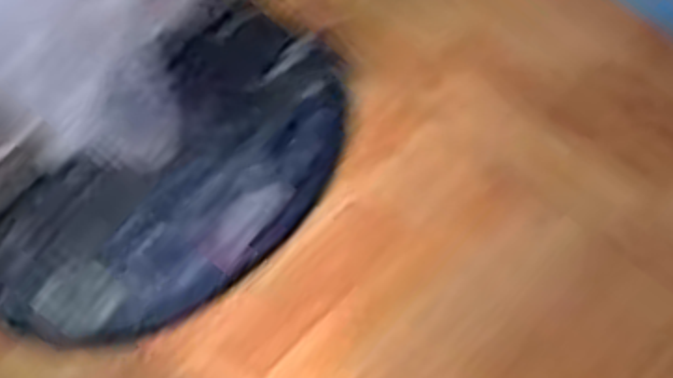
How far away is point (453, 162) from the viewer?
5.904 feet

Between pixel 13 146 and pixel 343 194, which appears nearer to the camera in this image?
pixel 13 146

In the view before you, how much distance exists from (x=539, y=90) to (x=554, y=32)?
7.5 cm

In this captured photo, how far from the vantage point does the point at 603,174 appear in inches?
69.91

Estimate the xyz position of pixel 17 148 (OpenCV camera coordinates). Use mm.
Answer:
(-297, -38, 1314)

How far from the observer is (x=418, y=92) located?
1.816 meters

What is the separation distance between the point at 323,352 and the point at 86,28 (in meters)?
0.507

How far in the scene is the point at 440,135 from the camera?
1.806m

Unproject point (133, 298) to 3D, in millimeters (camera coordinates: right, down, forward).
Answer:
(-238, 129, 1643)

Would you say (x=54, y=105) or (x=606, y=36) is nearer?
(x=54, y=105)

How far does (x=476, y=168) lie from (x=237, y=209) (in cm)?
31.2

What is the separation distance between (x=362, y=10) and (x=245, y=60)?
16.3 cm

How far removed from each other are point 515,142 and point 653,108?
178 millimetres

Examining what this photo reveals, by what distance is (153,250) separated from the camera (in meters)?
1.663

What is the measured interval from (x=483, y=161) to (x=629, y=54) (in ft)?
0.749

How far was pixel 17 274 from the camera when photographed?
61.99 inches

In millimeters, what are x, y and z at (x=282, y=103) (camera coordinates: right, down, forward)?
(-68, -107, 1767)

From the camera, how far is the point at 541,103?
180.8 centimetres

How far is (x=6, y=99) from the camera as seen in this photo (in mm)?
1253

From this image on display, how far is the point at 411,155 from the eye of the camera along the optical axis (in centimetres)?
180.4
